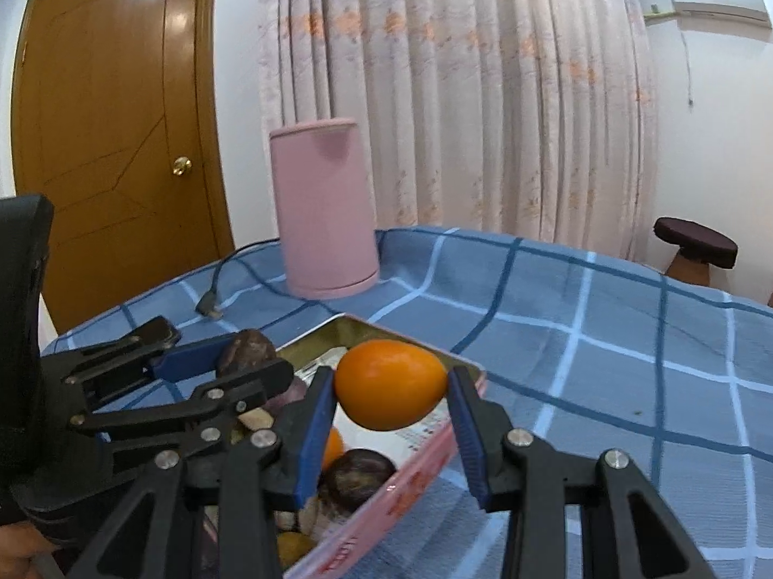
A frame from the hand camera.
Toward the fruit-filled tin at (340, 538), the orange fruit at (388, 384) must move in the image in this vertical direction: down.
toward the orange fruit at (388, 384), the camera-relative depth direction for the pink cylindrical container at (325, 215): closer
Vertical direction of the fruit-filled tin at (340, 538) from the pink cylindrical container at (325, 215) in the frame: down
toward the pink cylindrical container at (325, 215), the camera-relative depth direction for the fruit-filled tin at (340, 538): farther
